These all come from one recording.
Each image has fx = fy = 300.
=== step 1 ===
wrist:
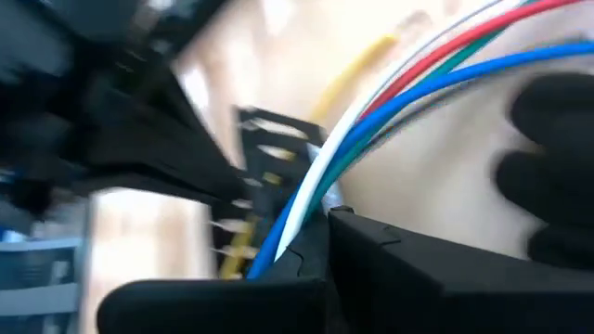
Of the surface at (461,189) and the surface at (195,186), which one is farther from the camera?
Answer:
the surface at (195,186)
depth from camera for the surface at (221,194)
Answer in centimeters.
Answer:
approx. 15.8 cm
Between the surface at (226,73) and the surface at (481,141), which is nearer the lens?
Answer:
the surface at (481,141)
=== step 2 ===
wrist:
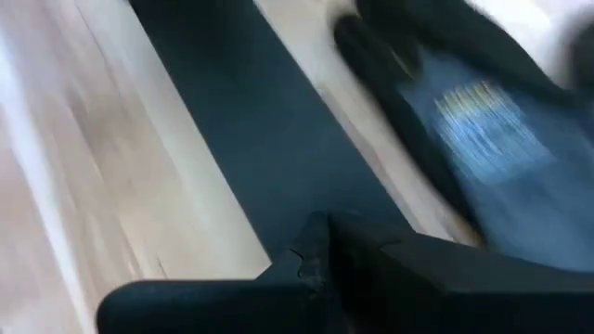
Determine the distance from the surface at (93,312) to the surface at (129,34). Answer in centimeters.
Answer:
approx. 13.7 cm
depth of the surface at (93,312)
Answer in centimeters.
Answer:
approx. 13.9 cm
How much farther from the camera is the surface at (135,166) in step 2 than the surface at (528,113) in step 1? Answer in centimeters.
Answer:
2.7 cm
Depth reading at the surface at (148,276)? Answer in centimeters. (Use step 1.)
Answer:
approx. 25.9 cm
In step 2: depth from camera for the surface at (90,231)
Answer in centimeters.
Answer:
approx. 14.3 cm
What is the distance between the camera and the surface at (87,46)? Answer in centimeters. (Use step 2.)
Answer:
approx. 15.6 cm
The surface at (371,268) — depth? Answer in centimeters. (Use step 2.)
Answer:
approx. 6.6 cm
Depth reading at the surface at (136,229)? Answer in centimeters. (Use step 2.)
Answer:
approx. 14.0 cm
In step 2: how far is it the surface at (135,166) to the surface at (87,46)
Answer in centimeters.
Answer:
approx. 7.2 cm
